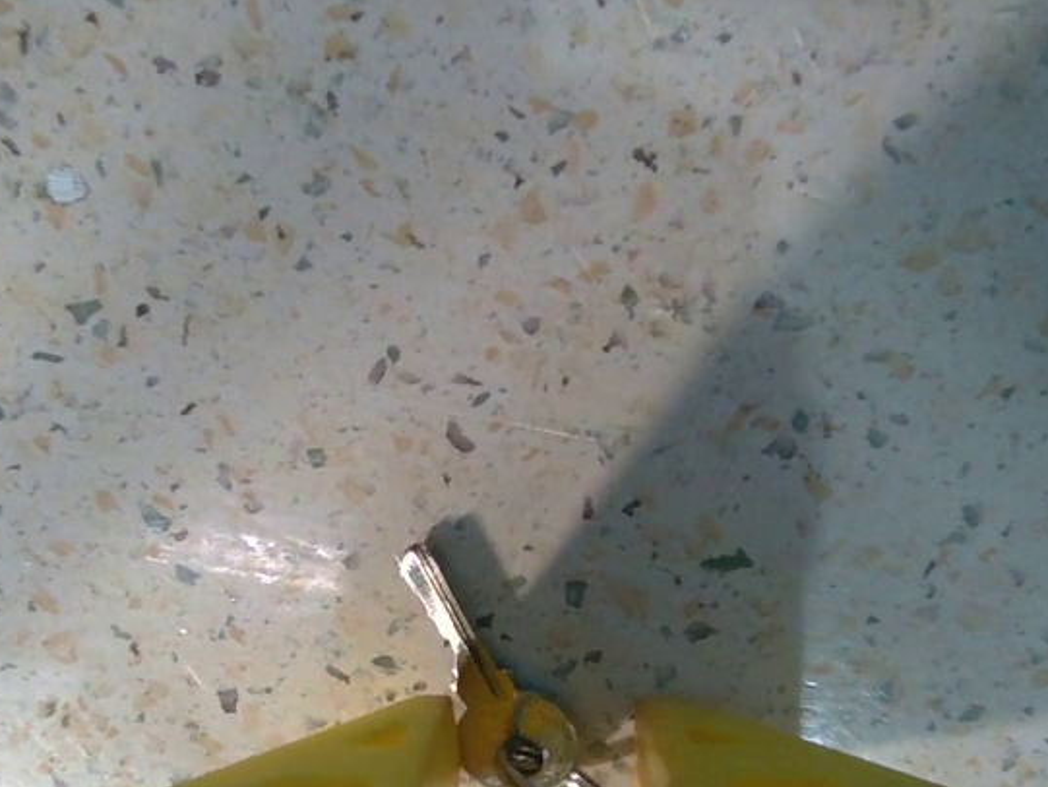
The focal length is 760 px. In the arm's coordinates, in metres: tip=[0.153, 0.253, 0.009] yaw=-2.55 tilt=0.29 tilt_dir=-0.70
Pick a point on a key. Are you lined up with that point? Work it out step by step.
Key: pixel (471, 660)
Going straight down, the gripper lands at: (543, 735)
Offset right in the image ~ -0.009 m
Offset up in the image ~ 0.010 m
Image right, in the arm's axes = (cos(yaw), sin(yaw)) = (cos(-2.55), sin(-2.55)) = (-0.830, -0.558)
Image up, in the arm's axes = (-sin(yaw), cos(yaw)) = (0.558, -0.830)
Move = offset right * image right + offset up * image up = -0.009 * (-0.830, -0.558) + 0.010 * (0.558, -0.830) = (0.013, -0.003) m
Target = tip + move = (0.153, 0.253) + (0.013, -0.003) = (0.166, 0.250) m
Distance to move = sqrt(0.013**2 + (-0.003)**2) = 0.013 m
Lined up (within 0.02 m)? 0.013 < 0.02, so yes
